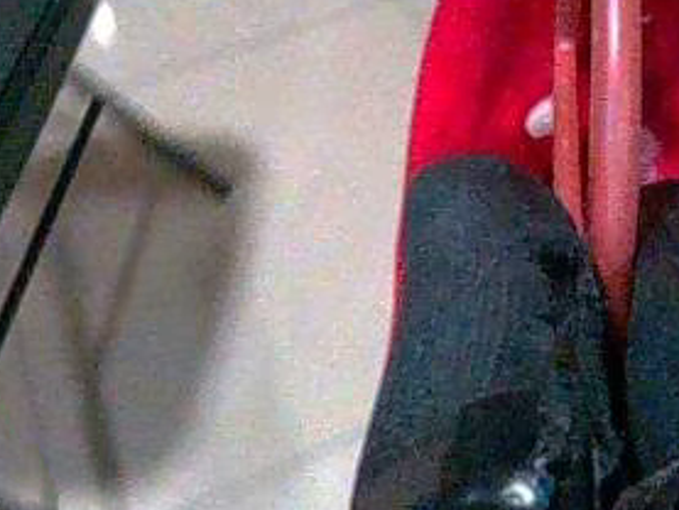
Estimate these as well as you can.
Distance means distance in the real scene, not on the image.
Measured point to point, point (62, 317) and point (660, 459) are 108.7 cm apart.
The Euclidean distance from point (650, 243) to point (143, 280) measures 105.8 cm.
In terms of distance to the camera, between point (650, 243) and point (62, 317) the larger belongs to point (62, 317).
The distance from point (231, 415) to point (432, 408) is 95.5 cm.
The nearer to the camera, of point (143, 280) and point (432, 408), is point (432, 408).
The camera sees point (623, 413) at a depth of 6.7 cm.
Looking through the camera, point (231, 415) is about 100.4 cm away.
